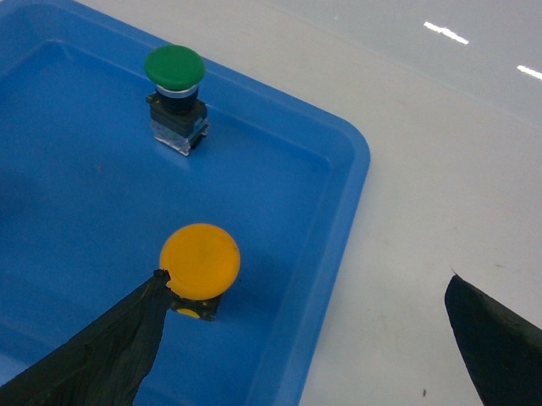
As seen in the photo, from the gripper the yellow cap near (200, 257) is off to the left.
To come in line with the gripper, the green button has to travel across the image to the right.
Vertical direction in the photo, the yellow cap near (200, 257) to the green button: up.
